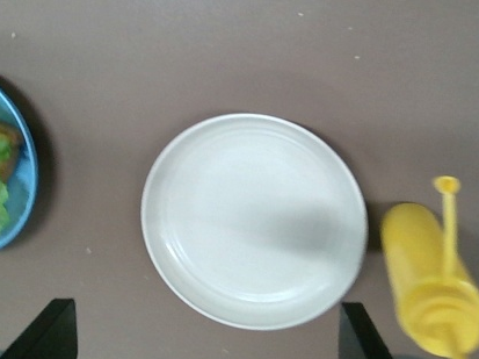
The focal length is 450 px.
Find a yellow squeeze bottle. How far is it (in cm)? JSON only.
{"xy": [441, 306], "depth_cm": 24.5}
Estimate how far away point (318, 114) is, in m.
0.386
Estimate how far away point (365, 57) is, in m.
0.369
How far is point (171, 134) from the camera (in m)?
0.415
